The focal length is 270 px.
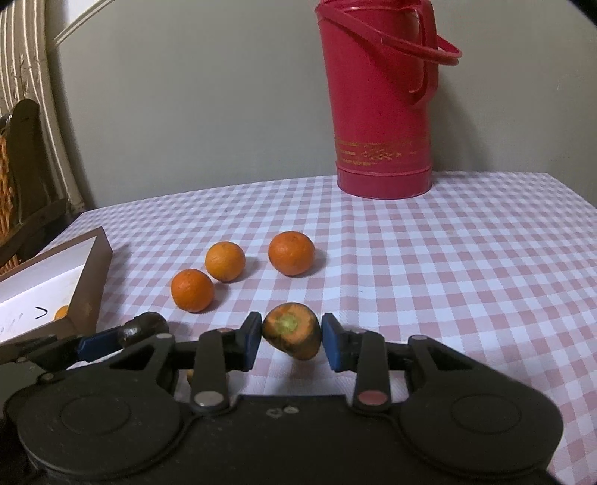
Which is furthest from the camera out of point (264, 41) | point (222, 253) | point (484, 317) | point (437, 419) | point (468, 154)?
point (468, 154)

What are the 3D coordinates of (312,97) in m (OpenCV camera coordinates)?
(0.036, -0.276, 0.439)

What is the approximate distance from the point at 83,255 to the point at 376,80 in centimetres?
47.5

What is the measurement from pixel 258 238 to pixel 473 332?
0.247 meters

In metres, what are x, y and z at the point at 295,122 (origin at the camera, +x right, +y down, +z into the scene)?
(0.006, -0.239, 0.469)

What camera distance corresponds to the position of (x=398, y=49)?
0.713 feet

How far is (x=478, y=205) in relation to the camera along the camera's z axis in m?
0.318

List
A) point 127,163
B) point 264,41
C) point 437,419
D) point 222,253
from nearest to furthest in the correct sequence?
point 437,419 → point 222,253 → point 264,41 → point 127,163

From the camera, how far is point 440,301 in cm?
19.6

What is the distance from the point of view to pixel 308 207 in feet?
1.242

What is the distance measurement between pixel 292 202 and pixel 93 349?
32.3 centimetres

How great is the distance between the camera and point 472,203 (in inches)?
12.75

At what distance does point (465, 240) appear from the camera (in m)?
0.259

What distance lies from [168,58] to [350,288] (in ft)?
1.835

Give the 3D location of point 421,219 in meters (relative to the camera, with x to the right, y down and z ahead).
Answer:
(0.156, -0.041, 0.309)

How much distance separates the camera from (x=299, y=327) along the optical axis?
0.131 m

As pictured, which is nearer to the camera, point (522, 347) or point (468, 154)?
point (522, 347)

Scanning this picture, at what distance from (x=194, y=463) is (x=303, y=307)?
105 millimetres

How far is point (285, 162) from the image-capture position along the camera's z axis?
0.514 meters

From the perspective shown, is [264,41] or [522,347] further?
[264,41]

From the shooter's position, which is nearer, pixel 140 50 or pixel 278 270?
pixel 278 270

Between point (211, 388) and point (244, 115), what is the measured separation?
0.513 metres

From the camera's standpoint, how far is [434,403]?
0.166 ft
